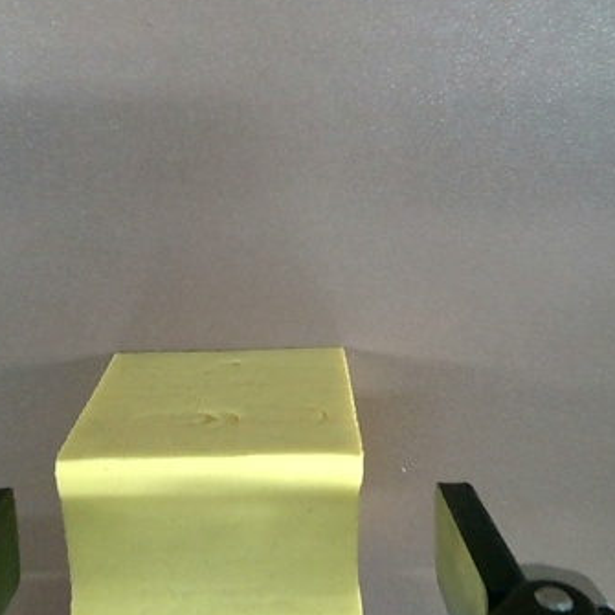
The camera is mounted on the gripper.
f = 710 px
<question>The yellow block near (210, 467) closer than 1 centimeter to the fingertips?
a. Yes b. No</question>
<answer>b.</answer>
